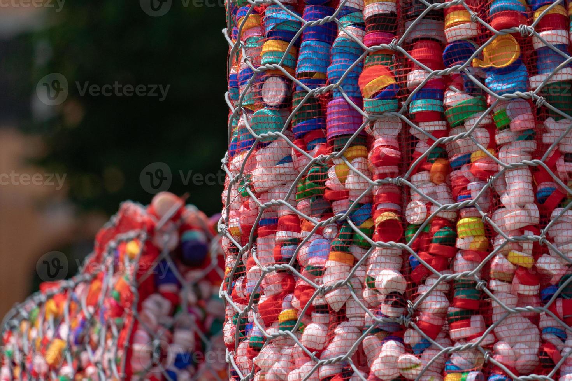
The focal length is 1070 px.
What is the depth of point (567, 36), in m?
0.891
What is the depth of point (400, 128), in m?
0.916
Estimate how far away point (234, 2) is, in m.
1.005
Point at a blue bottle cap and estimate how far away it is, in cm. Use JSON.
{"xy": [458, 52], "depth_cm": 90.3}
